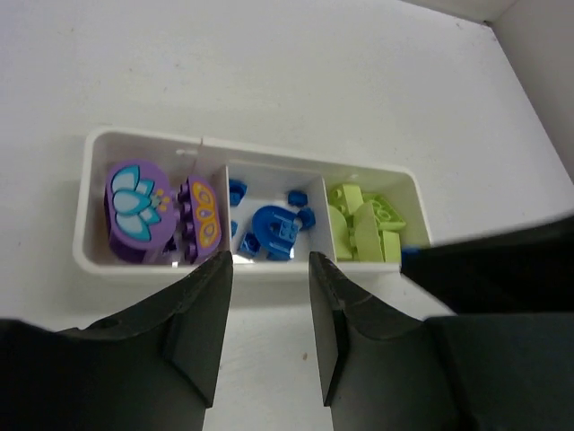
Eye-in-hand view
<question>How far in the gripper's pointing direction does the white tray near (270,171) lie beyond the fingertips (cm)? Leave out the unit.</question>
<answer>13.3</answer>
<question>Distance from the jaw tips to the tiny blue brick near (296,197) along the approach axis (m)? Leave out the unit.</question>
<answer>0.139</answer>
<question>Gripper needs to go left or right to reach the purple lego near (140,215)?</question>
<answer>left</answer>
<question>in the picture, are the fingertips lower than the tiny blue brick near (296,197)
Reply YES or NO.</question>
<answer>YES</answer>
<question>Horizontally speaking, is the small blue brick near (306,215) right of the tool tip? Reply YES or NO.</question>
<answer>YES</answer>
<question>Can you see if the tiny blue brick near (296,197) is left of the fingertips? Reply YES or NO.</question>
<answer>NO</answer>
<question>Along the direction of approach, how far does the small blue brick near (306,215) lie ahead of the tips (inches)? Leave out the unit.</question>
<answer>4.7</answer>
